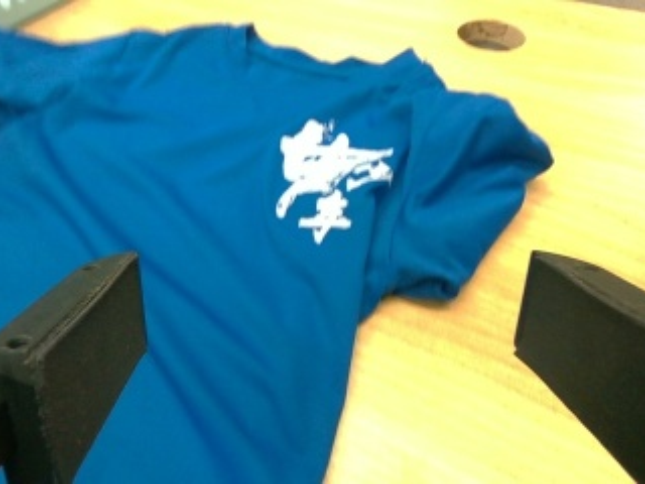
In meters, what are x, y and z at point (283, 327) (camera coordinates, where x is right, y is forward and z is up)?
(-0.017, 0.182, -0.036)

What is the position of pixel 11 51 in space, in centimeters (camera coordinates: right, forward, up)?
(-22.8, 30.2, 13.9)

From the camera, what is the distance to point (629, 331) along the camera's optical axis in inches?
2.82

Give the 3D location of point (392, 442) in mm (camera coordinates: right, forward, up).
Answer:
(25, 160, -72)

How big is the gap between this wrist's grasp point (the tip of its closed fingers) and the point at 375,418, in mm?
81

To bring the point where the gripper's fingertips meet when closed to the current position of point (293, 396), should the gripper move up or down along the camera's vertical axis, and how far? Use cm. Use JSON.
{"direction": "down", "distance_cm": 5.2}

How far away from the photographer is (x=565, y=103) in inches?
11.40

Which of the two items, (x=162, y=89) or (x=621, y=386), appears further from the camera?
(x=162, y=89)

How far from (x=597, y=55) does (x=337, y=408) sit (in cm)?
31.9

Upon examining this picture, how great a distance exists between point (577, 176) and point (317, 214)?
14.5cm

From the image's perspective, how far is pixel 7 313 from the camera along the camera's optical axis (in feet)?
0.606

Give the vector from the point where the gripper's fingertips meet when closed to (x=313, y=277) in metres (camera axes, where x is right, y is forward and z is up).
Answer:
(-0.005, 0.085, -0.009)

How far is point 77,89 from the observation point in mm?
279

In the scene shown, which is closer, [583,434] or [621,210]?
[583,434]

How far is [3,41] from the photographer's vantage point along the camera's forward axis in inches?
11.95

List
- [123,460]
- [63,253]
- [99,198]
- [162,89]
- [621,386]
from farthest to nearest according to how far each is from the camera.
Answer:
[162,89] → [99,198] → [63,253] → [123,460] → [621,386]

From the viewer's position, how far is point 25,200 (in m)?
0.226

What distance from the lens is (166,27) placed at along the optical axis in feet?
1.169

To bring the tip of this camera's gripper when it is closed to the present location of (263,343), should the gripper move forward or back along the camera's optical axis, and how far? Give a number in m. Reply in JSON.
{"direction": "forward", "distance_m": 0.066}

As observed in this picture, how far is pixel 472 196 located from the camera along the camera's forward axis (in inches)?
8.60

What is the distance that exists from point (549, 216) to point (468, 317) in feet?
0.255

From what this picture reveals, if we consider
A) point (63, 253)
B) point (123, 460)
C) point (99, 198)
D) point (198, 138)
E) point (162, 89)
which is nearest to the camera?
point (123, 460)

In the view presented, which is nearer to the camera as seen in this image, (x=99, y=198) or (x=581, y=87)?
(x=99, y=198)

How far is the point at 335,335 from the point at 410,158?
0.335ft

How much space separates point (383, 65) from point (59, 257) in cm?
24.2

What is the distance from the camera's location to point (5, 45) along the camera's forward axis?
302 millimetres

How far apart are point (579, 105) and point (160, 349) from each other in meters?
0.287
